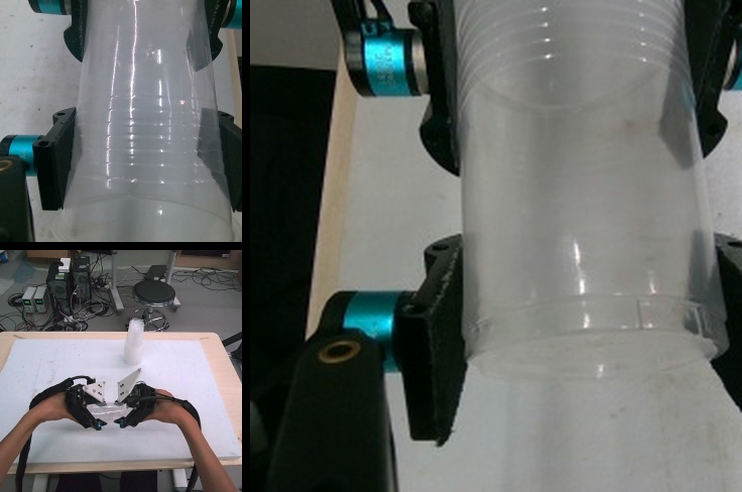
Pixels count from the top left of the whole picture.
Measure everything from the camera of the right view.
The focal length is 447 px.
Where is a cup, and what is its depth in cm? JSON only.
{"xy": [585, 224], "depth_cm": 7.3}
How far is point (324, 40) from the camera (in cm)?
95.2
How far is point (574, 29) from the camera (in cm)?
7.8
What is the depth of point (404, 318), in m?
0.07
